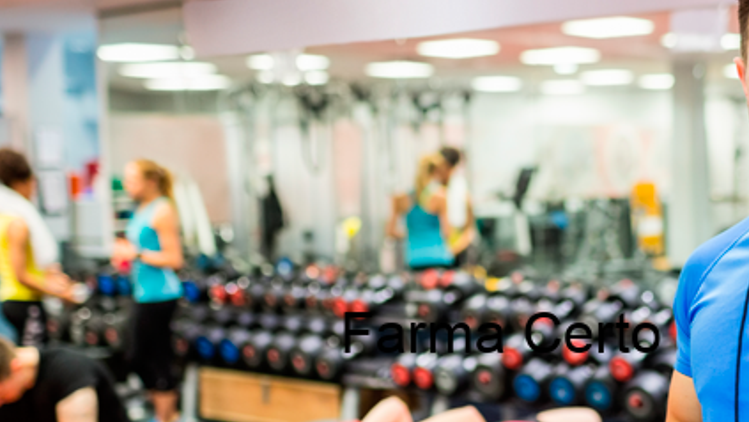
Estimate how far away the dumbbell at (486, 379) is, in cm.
410.5
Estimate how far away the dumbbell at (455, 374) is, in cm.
421.9
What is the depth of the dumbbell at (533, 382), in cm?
402.3
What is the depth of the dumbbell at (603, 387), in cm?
380.7
